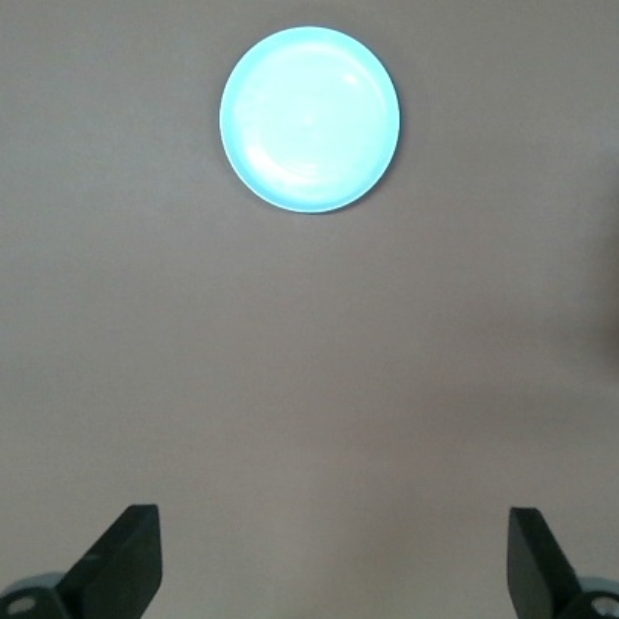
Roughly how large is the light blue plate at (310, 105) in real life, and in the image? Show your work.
Real span ≈ 18.5 cm
Edges: (268, 201), (350, 38)
Span in pixels = √((350 − 268)² + (201 − 38)²) = 182 px
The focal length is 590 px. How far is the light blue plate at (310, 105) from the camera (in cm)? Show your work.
Distance = focal length × real span / span in pixels = 590 × 18.5 / 182 = 60.0 cm
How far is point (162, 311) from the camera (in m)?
0.653
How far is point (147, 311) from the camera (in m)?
0.653
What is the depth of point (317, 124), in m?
0.615
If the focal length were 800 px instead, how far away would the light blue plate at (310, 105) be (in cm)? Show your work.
Distance = focal length × real span / span in pixels = 800 × 18.5 / 182 = 81.3 cm
